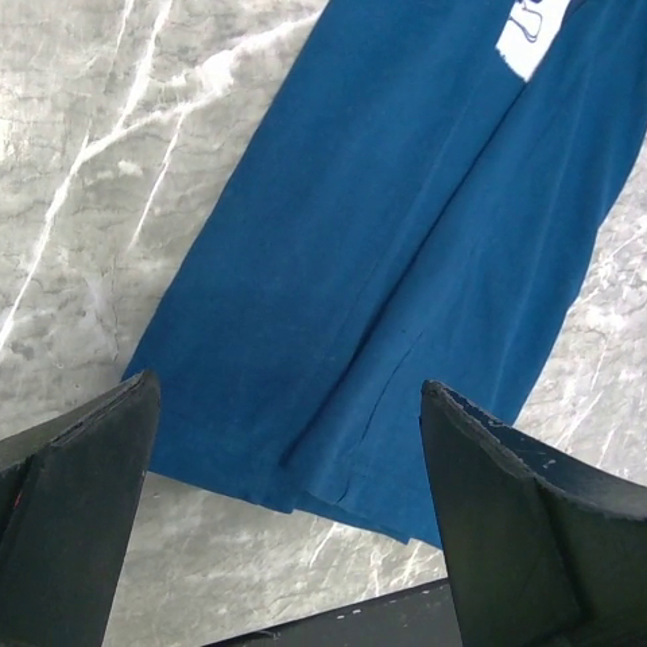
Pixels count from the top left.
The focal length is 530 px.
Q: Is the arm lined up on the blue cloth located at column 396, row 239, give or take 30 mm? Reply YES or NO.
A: NO
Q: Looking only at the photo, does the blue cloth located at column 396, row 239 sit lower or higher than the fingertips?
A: higher
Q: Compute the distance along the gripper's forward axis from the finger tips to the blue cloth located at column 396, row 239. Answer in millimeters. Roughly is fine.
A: 120 mm
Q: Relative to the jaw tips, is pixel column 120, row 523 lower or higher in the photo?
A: lower
